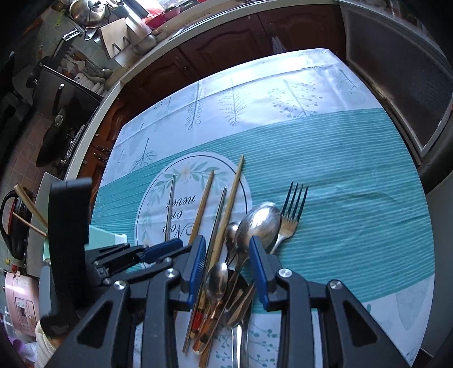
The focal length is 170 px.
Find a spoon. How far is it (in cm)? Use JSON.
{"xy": [230, 231], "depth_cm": 18.7}
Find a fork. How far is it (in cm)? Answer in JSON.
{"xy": [290, 221], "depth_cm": 16.4}
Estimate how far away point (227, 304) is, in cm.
15.2
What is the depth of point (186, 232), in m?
0.216
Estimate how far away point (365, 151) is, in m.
0.153
